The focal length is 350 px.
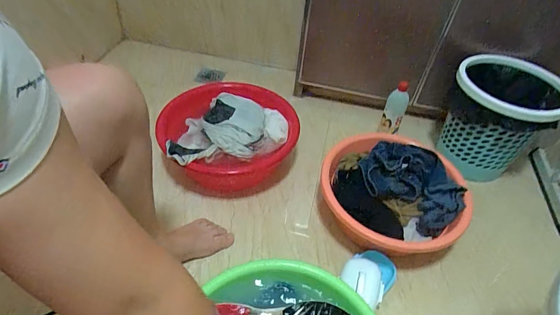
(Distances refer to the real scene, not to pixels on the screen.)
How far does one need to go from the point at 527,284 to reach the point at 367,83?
0.677 metres

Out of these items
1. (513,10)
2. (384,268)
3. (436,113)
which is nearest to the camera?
(384,268)

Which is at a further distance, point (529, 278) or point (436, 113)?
point (436, 113)

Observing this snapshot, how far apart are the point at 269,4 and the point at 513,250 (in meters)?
0.882

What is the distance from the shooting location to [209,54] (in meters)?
1.387

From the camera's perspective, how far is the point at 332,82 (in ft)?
3.795

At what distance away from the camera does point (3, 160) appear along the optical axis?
0.197 m

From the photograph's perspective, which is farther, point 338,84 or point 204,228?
point 338,84

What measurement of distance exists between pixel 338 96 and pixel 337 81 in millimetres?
75

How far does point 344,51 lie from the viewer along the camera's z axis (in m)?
0.991

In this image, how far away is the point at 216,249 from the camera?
2.545 feet

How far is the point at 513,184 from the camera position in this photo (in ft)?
3.057

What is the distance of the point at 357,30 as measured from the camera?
0.873 m

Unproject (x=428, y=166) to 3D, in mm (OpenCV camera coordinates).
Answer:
(348, 21, 807)

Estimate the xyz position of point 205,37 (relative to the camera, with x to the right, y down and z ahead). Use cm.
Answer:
(-27.7, -44.8, 129.6)

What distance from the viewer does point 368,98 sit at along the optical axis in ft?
3.805

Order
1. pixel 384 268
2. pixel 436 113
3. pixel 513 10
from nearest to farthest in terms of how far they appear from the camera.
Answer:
1. pixel 384 268
2. pixel 513 10
3. pixel 436 113

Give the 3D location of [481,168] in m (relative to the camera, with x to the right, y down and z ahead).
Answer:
(0.551, 0.030, 0.939)

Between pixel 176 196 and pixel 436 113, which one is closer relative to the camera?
pixel 176 196

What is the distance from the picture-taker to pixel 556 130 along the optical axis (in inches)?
37.29

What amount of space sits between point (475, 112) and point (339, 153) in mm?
353

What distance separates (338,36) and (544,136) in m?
0.652

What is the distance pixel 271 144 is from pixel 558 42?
2.691 ft
